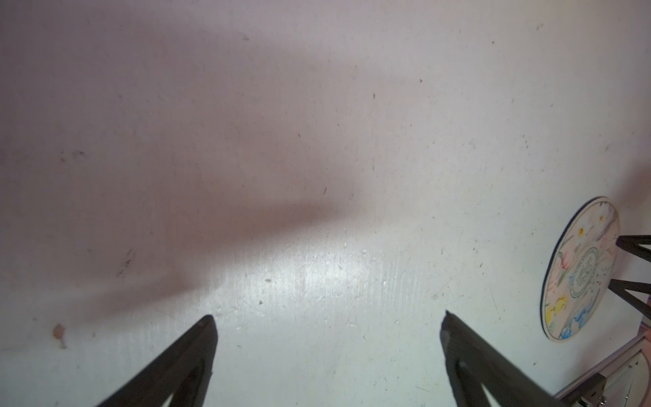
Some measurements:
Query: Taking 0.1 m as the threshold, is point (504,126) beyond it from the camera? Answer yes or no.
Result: Yes.
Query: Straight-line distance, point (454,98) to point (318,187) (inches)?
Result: About 4.4 in.
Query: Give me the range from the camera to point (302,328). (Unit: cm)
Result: About 13.6 cm.
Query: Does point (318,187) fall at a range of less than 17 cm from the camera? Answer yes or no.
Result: Yes.
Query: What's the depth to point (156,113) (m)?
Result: About 0.092 m.
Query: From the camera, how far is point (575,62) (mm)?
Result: About 202 mm.
